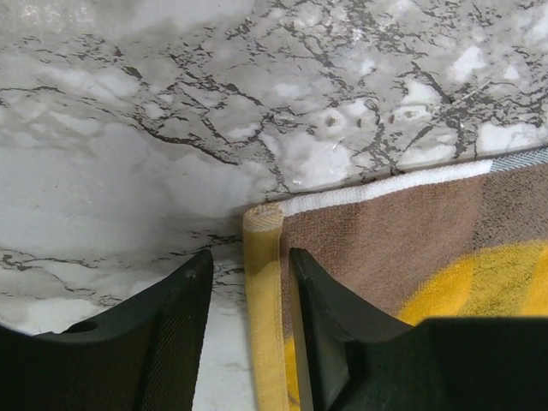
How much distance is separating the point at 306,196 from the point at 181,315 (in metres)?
0.075

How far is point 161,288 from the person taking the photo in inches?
3.88

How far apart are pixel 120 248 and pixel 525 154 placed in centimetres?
18.3

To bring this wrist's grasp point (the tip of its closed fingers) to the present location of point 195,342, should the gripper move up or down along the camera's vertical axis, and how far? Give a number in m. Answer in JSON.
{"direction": "down", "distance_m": 0.021}

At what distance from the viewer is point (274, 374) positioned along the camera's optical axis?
18.4cm

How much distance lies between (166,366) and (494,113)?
0.161m

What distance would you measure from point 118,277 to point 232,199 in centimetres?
5.4

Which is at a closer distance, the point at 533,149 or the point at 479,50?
the point at 479,50

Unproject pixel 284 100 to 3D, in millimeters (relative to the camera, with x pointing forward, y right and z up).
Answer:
(132, 4, 37)

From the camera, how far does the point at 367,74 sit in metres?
0.136

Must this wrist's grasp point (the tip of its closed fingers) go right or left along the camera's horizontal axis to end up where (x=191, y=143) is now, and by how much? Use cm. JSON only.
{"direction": "left", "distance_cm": 1.9}

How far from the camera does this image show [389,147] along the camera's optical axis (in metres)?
0.152

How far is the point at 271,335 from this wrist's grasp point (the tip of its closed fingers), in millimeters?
48

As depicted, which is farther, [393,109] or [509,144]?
[509,144]

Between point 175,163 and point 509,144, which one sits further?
point 509,144

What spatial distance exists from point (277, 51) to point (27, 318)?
13.6cm

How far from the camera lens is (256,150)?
137 millimetres

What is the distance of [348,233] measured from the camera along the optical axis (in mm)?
160

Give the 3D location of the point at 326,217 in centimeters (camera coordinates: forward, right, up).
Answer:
(15.6, 2.2, -0.5)

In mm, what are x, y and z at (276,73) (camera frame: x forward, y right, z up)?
(128, 1, 45)

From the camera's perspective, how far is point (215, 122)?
129 millimetres

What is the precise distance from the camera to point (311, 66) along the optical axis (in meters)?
0.130

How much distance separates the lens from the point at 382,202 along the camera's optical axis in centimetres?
15.8

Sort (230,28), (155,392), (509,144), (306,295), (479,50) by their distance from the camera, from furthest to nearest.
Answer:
1. (509,144)
2. (479,50)
3. (230,28)
4. (306,295)
5. (155,392)

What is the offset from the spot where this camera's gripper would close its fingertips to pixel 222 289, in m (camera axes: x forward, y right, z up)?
(0.011, -0.013, -0.016)

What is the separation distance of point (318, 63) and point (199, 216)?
7.1cm

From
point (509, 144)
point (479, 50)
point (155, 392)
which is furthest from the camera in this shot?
point (509, 144)
